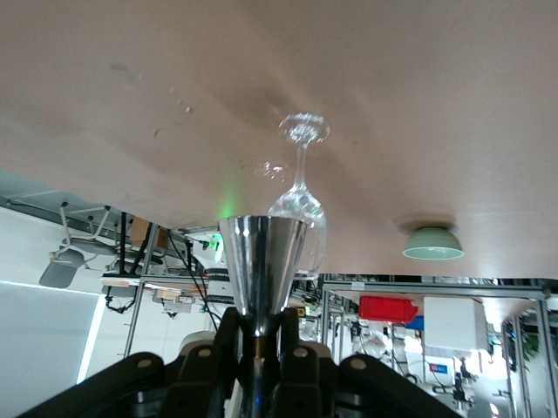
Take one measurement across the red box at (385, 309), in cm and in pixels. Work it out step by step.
Actual size ≈ 39.5 cm
Opposite edges: (358, 308), (416, 311)
Size in pixels = √((416 - 358)² + (311 - 308)²) = 58 px
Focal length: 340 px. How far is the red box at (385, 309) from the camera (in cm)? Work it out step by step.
Distance from the camera = focal length × actual size / size in pixels = 340 × 39.5 / 58 = 231.6 cm
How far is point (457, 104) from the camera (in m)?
0.38
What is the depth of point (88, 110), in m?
0.46
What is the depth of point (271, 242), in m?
0.14
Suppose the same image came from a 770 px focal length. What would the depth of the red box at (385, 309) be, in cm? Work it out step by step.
Distance from the camera = focal length × actual size / size in pixels = 770 × 39.5 / 58 = 524.4 cm
